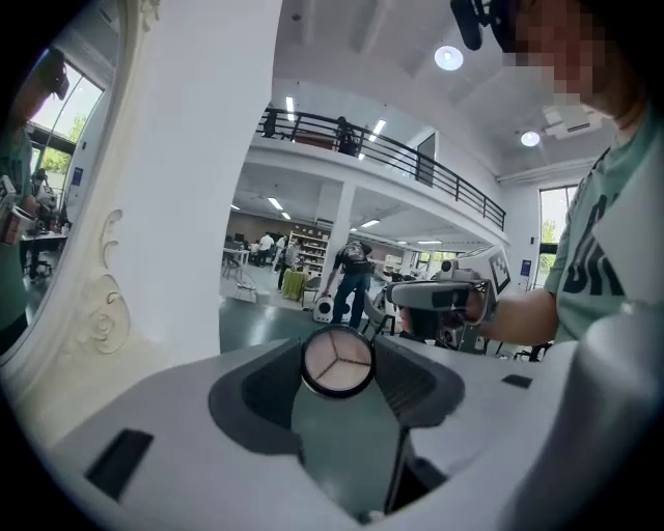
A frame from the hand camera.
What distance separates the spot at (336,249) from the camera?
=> 2.54 m.
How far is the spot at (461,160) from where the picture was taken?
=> 3.10 m.
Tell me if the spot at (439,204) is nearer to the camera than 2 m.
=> No.
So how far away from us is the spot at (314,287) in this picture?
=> 3.52 m.
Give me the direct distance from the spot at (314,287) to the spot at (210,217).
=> 3.08 m.
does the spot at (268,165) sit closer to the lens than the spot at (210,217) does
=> No.
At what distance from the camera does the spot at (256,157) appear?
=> 2.20 m.
